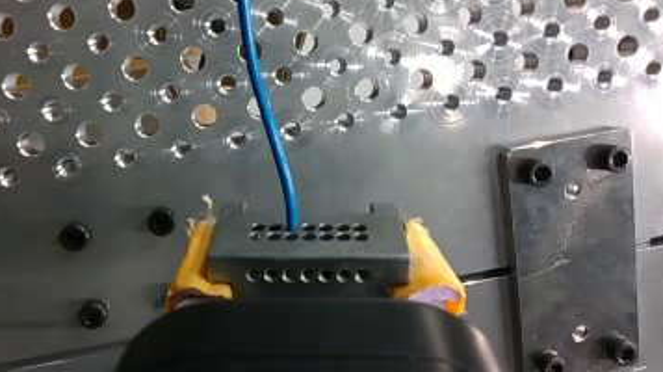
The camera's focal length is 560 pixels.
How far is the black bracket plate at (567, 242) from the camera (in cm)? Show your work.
Physical span ≈ 5.1 cm
Edge pixels: (506, 253), (634, 249)
Apparent span = √((634 - 506)² + (253 - 249)²) = 128 px
Depth = focal length · physical span / apparent span = 560 · 5.1 / 128 = 22.3 cm
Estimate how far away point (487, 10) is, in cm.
20.3
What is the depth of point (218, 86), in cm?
19.8
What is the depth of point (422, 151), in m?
0.210
